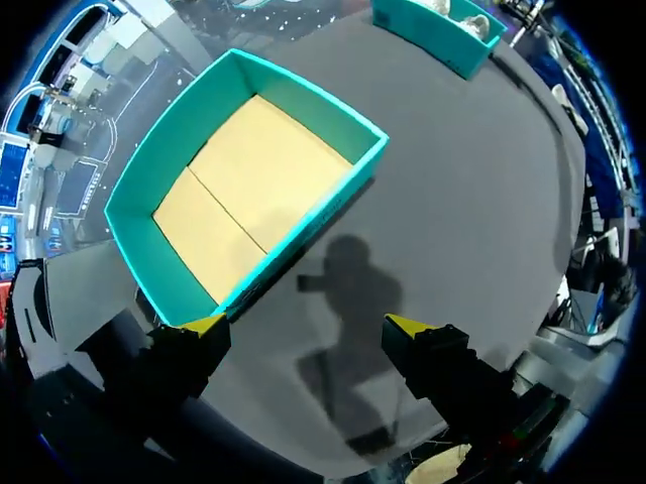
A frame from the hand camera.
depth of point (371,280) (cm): 34.2
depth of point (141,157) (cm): 24.7
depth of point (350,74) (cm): 34.5
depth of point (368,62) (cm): 34.1
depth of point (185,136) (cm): 29.9
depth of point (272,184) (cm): 34.9
